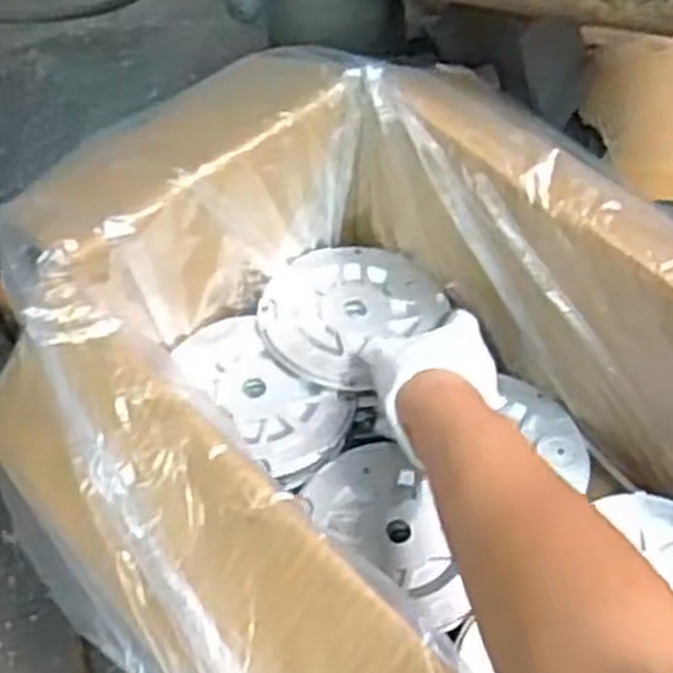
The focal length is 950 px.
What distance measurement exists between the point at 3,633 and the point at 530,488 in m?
0.409

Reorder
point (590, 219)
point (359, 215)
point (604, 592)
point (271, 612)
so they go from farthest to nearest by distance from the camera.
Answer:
point (359, 215)
point (590, 219)
point (271, 612)
point (604, 592)

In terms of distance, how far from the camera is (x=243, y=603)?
0.465 metres

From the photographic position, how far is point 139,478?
1.611 feet

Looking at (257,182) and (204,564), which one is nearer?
(204,564)

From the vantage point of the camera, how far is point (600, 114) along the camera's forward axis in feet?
2.729

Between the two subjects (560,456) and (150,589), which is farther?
(560,456)

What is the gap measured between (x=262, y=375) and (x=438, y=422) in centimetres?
19.8

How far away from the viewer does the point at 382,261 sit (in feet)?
2.387

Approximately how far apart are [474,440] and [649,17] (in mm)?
289

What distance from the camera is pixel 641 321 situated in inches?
22.51

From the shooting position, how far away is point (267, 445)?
0.622m

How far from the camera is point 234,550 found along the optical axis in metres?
0.470

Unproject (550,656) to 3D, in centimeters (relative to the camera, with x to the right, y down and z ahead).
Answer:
(8.5, 12.7, 36.1)

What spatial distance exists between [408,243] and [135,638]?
0.356m

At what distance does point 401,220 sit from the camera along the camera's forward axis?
0.712m

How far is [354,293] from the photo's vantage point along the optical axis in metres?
0.705

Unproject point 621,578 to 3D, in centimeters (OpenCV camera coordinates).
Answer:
(11.4, 9.7, 36.5)

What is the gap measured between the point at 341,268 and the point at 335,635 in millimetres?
341

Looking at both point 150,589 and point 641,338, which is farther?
point 641,338

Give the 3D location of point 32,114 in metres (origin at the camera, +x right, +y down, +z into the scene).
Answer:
(-0.286, -0.207, 0.938)

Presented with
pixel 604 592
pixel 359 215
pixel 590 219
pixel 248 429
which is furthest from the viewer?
pixel 359 215

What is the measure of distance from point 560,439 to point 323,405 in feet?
0.557
